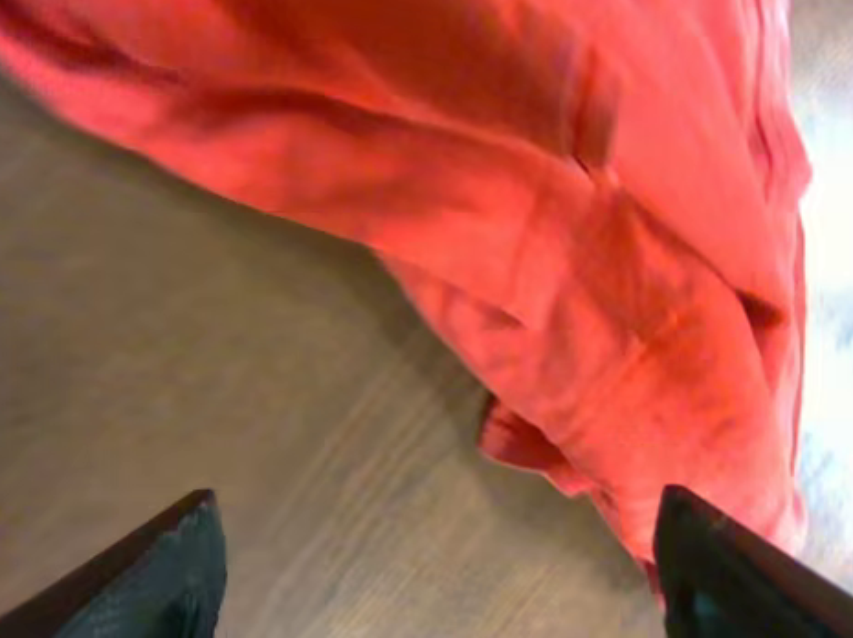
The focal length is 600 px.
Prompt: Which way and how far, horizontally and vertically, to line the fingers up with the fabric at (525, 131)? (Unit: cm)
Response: right 2.3 cm, up 4.4 cm

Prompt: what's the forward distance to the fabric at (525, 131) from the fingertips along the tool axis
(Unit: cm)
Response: roughly 9.9 cm

